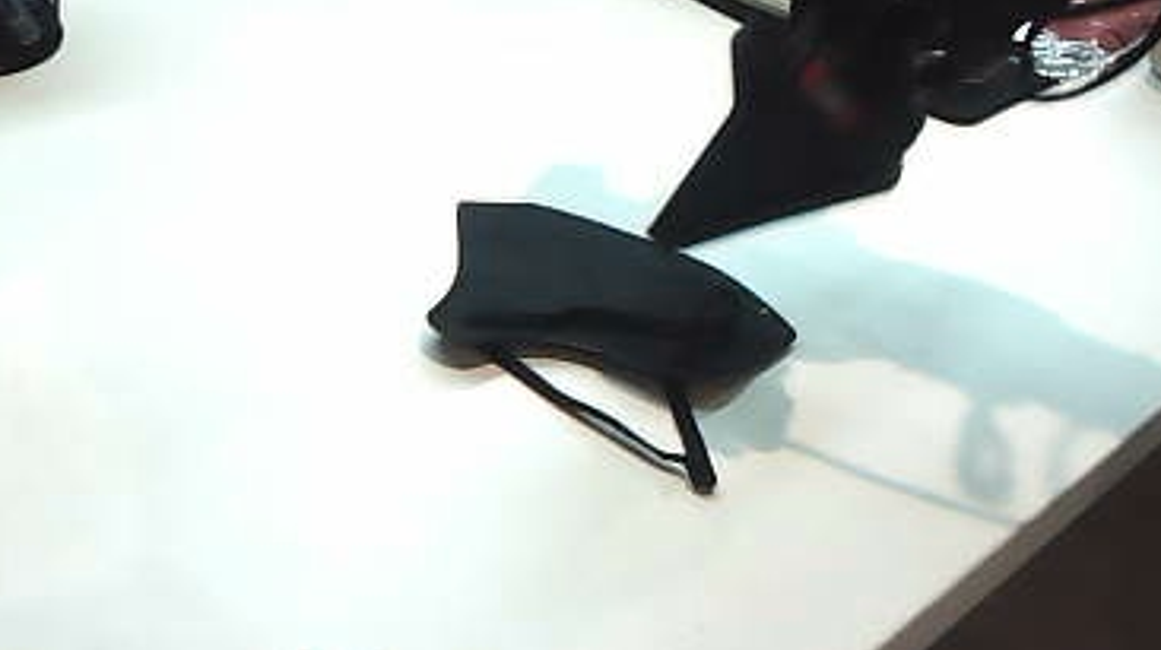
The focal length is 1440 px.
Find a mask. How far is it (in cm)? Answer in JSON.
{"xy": [604, 299], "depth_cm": 48.7}
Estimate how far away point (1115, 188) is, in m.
0.640
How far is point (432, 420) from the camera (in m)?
0.432
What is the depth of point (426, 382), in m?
0.447
